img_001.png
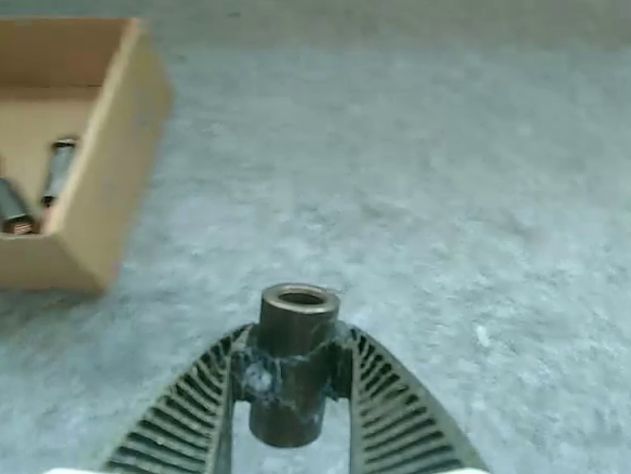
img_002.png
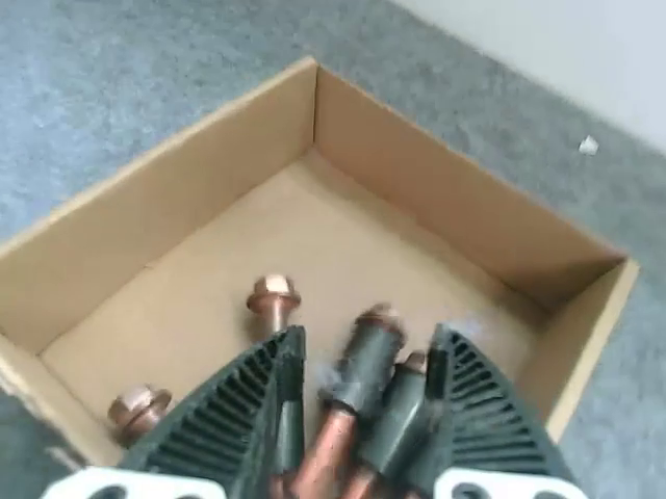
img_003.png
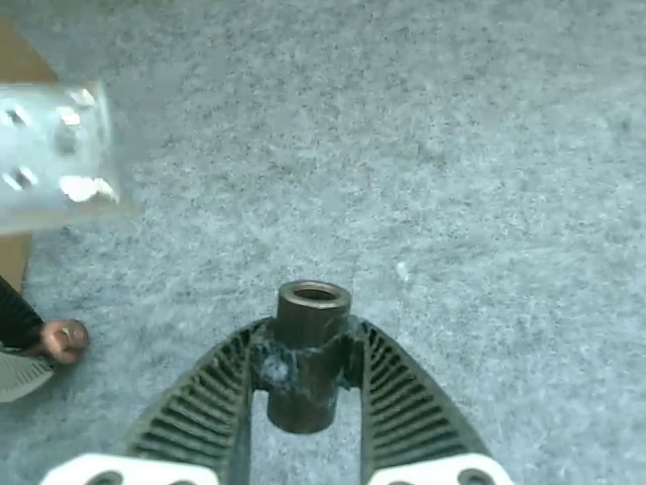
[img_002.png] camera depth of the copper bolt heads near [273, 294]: 6.7 inches
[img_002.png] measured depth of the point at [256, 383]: 3.8 inches
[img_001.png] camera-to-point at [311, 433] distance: 4.4 inches
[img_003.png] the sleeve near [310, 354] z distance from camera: 4.1 inches
